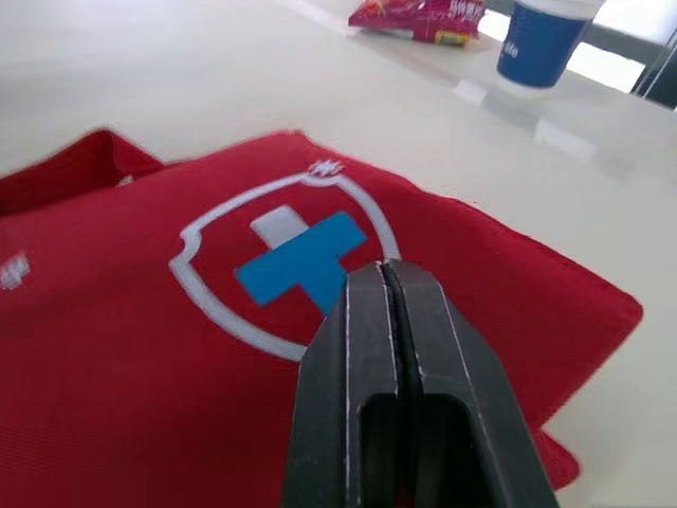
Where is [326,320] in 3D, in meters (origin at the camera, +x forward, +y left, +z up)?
(0.072, 0.002, -0.012)

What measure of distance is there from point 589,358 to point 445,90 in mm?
329

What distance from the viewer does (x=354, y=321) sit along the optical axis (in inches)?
2.67

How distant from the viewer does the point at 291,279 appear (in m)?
0.11

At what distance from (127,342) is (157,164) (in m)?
0.10

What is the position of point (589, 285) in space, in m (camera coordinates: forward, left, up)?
(0.105, -0.064, -0.008)

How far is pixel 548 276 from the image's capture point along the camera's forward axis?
0.10 metres

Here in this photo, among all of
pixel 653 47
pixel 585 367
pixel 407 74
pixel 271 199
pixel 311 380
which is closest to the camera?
pixel 311 380

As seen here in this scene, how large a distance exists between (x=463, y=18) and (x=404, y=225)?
39.9 cm

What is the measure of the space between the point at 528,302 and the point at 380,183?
0.06 meters

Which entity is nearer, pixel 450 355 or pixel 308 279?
pixel 450 355

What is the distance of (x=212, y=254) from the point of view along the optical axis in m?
0.12

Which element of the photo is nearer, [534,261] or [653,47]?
[534,261]

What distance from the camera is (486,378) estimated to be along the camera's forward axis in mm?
60

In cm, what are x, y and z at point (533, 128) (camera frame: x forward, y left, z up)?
(34.1, -16.2, 10.2)

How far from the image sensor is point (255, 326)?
0.10 meters

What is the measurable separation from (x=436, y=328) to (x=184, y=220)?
0.09 m

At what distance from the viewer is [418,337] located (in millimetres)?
64

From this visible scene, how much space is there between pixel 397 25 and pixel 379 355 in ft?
1.52

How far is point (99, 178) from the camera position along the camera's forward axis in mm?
178

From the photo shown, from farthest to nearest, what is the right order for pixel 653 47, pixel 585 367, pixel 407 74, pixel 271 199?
pixel 653 47, pixel 407 74, pixel 271 199, pixel 585 367

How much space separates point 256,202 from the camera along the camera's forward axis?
0.13 meters

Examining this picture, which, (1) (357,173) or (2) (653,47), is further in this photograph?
(2) (653,47)
